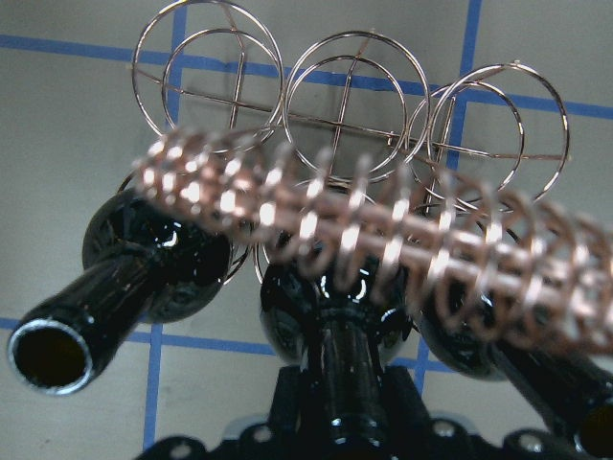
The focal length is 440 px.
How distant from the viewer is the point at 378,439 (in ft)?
0.37

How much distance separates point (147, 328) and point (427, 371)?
0.825ft

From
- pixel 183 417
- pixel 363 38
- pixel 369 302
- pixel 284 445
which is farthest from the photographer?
pixel 183 417

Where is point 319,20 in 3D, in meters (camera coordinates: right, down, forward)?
(0.006, -0.165, 0.353)

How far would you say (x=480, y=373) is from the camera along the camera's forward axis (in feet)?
0.71

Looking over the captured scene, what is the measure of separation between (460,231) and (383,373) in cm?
5.5

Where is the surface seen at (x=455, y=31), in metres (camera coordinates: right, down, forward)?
(0.116, -0.158, 0.356)

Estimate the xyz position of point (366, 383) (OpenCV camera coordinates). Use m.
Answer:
(0.016, 0.047, 0.132)

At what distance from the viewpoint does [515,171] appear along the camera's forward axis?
0.34 metres

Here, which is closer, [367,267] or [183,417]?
[367,267]

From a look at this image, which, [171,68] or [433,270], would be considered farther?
[171,68]

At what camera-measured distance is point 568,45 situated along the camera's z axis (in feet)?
1.18

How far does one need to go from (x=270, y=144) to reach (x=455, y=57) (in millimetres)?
166

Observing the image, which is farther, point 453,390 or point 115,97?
point 453,390

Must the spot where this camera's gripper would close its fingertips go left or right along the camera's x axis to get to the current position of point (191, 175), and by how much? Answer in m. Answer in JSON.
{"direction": "left", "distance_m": 0.052}

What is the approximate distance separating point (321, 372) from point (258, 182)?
0.216 ft

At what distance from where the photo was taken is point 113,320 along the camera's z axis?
0.14m

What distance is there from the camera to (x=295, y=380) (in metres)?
0.15

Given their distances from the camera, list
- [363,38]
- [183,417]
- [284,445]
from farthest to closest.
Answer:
1. [183,417]
2. [363,38]
3. [284,445]

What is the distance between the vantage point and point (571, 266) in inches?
5.43

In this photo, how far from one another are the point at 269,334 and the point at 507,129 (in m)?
0.28

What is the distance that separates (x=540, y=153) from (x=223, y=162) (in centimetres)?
31.1

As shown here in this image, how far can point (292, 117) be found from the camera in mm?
361

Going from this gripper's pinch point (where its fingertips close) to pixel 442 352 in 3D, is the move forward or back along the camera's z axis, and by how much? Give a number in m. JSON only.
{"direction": "forward", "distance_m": 0.069}

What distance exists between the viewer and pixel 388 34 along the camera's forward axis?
355 mm

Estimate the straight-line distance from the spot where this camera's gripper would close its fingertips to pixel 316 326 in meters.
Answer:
0.03

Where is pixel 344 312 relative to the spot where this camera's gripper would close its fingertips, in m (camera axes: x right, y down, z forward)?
(0.002, -0.027, 0.012)
